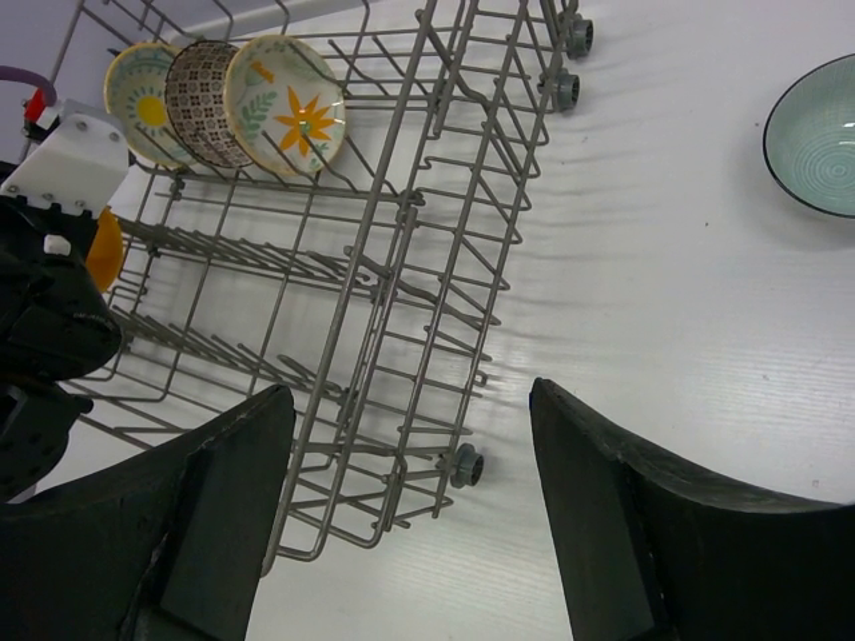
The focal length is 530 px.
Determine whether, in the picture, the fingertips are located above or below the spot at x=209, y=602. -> above
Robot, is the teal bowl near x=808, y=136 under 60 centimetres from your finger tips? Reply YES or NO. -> YES
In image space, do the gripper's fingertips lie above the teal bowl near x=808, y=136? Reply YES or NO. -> NO
